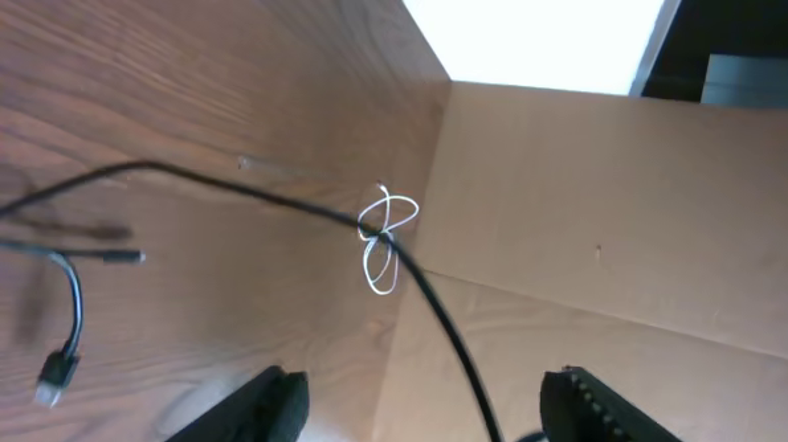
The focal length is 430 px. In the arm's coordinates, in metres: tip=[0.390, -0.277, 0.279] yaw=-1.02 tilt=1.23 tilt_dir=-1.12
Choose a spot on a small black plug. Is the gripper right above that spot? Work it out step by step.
Small black plug: at (60, 364)
Going straight down, the gripper lands: left of the picture
Gap right in the picture ≈ 0.047 m
Gap up in the picture ≈ -0.150 m
Picture right, in the arm's axes = (cos(yaw), sin(yaw)) = (cos(-1.02), sin(-1.02)) = (0.523, -0.852)
Picture up, in the arm's axes = (-sin(yaw), cos(yaw)) = (0.852, 0.523)
Move = gap right * picture right + gap up * picture up = 0.047 * (0.523, -0.852) + (-0.150) * (0.852, 0.523) = (-0.103, -0.118) m
Target = tip + move = (0.390, -0.277) + (-0.103, -0.118) = (0.287, -0.395) m
Distance to move = sqrt((-0.103)^2 + (-0.118)^2) = 0.157 m
Lined up (within 0.02 m)? 0.157 >= 0.02, so no
